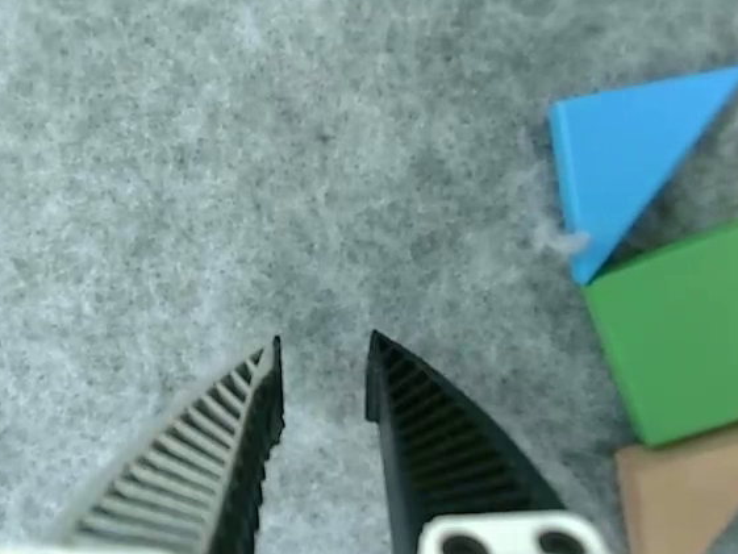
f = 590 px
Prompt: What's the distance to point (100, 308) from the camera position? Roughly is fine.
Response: Roughly 129 mm from the viewpoint.

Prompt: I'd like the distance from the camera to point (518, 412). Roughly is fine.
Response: 128 mm from the camera.

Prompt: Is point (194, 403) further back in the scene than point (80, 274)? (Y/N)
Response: N

